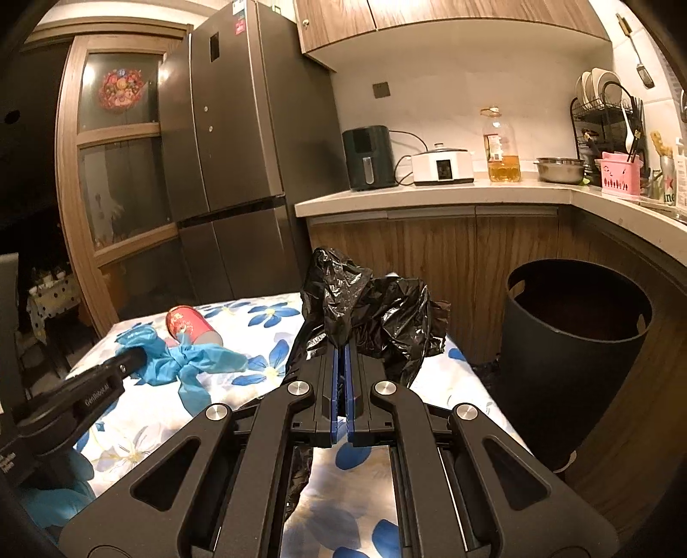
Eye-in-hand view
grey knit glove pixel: Not in this picture
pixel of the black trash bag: (378, 314)
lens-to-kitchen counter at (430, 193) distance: 75.0 cm
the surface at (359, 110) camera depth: 123.1 cm
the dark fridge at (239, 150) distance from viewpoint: 82.3 cm
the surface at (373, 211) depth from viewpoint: 86.4 cm
